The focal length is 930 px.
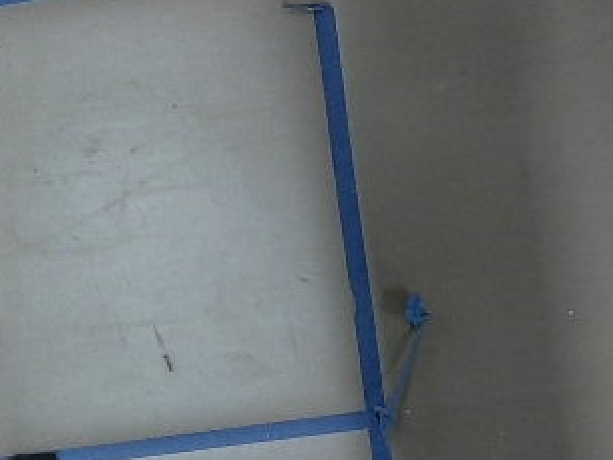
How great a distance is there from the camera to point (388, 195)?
459 millimetres

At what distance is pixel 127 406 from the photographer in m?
0.488

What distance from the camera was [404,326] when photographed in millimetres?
477

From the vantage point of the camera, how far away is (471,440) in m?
0.494

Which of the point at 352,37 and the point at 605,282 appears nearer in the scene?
the point at 352,37

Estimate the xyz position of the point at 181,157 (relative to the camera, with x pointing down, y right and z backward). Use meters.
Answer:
(-0.035, -0.061, -0.454)

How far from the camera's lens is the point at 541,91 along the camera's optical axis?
446 mm

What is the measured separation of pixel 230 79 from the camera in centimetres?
44.4

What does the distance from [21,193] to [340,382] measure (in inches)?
7.35

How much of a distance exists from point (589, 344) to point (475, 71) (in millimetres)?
151

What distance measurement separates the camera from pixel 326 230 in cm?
46.4

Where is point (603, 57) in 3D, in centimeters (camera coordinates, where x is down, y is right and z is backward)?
(-8.2, 14.1, -44.2)

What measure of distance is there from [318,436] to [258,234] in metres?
0.112

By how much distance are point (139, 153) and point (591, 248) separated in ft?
0.746

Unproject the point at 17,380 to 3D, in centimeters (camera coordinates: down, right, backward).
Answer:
(7.7, -14.9, -48.4)

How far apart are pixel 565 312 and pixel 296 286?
0.135 m

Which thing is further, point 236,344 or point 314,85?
point 236,344

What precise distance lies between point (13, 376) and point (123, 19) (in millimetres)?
193

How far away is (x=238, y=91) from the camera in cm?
44.5

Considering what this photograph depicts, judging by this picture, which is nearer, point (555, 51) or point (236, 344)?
point (555, 51)

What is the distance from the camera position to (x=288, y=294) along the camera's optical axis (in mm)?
473
